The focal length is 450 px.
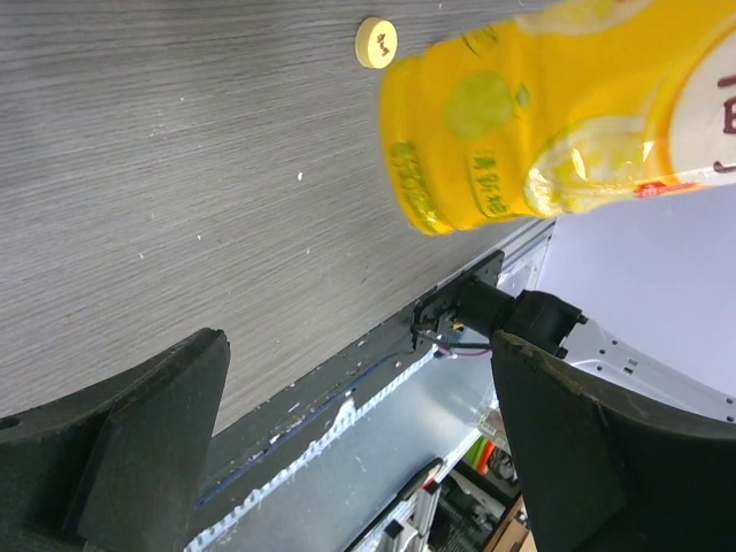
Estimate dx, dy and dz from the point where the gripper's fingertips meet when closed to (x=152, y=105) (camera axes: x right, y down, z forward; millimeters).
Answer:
(-101, -102, 66)

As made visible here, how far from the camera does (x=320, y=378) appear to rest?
0.435m

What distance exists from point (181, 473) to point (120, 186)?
16.4cm

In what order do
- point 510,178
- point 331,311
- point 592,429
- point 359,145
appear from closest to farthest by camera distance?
point 592,429 → point 510,178 → point 359,145 → point 331,311

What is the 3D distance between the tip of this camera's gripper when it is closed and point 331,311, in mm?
254

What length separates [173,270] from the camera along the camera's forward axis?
10.36 inches

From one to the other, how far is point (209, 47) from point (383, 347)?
1.157 ft

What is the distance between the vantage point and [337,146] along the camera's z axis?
321 mm

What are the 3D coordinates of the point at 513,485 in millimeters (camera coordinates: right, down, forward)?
(926, 1331, 2878)

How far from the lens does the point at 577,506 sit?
88 mm

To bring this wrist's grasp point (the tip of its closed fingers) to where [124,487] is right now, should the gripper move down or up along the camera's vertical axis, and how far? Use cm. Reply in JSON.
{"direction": "down", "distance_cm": 2.1}

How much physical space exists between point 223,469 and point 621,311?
27.67 inches

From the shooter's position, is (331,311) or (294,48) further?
(331,311)

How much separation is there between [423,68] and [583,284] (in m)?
0.777

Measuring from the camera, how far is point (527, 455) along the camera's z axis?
4.50 inches

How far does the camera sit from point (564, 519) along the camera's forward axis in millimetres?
94

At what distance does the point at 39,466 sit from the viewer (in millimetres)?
62

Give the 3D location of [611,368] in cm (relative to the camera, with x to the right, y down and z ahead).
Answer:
(25.4, 9.4, 47.0)

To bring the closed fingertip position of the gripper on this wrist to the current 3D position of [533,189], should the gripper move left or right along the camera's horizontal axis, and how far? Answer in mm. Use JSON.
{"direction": "right", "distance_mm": 52}

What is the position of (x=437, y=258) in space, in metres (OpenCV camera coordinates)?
(0.077, -0.023, 0.513)

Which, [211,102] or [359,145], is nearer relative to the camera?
[211,102]

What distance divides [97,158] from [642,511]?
0.236 meters

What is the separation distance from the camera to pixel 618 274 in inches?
29.96

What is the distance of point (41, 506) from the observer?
6.3 centimetres

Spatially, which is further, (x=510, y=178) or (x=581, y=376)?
(x=510, y=178)

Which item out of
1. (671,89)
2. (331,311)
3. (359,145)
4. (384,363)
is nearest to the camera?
(671,89)

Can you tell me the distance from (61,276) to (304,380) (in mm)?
237
